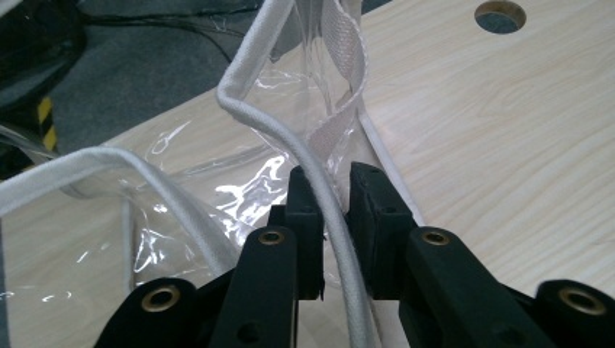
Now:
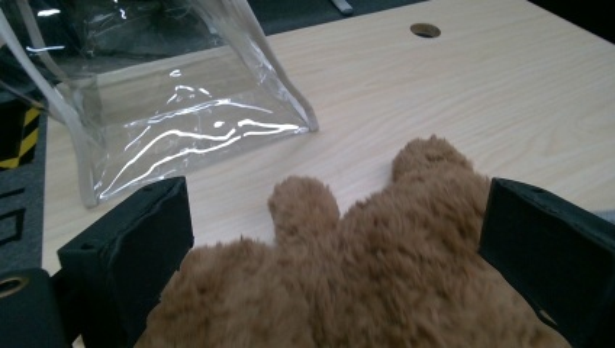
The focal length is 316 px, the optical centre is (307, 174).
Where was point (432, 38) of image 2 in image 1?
[513, 32]
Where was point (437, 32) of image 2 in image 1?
[519, 16]
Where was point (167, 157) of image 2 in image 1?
hidden
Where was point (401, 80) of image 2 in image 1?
[465, 135]
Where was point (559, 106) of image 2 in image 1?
out of view
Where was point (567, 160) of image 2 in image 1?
out of view
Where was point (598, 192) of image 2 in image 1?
out of view
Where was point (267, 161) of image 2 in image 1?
hidden
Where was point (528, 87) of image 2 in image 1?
out of view
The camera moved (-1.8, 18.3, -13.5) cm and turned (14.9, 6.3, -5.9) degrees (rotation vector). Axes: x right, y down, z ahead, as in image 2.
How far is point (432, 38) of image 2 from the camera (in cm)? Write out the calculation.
Match in image 1: (513, 32)
Lens distortion: small
Without the rotation = (513, 32) rotated by (-14.9, -6.3, 5.9) degrees = (463, 145)
Disparity in y = 145 − 38 = 107 px
Pixels from centre = 145 − 174 = -29 px
Depth = (focal length × move down − pixels from centre × move ahead) ÷ disparity = (316 × 18.3 − (-29) × (-13.5)) ÷ 107 = (5782.8 − 391.5) ÷ 107 = 5391.3 ÷ 107 = 50.4 cm
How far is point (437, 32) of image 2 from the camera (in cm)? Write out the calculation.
Match in image 1: (519, 16)
Lens distortion: small
Without the rotation = (519, 16) rotated by (-14.9, -6.3, 5.9) degrees = (467, 132)
Disparity in y = 132 − 32 = 100 px
Pixels from centre = 132 − 174 = -42 px
Depth = (focal length × move down − pixels from centre × move ahead) ÷ disparity = (316 × 18.3 − (-42) × (-13.5)) ÷ 100 = (5782.8 − 567) ÷ 100 = 5215.8 ÷ 100 = 52.2 cm
